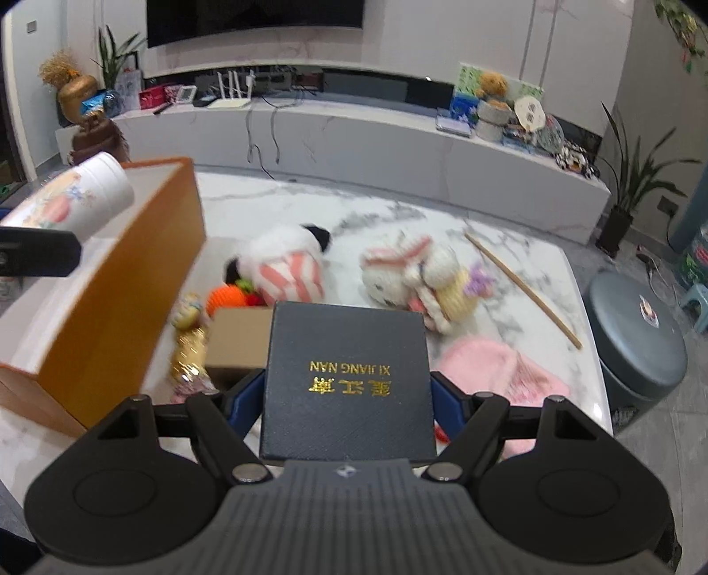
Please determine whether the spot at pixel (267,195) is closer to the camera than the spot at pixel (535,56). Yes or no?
yes
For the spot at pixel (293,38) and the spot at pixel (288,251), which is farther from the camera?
It's the spot at pixel (293,38).
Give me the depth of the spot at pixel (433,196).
134.0 centimeters from the camera.
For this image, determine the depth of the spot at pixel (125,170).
Its depth is about 32.1 centimeters.
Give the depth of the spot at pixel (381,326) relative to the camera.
14.1 centimeters from the camera.
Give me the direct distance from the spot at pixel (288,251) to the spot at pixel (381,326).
About 16.7 centimeters, straight-line.
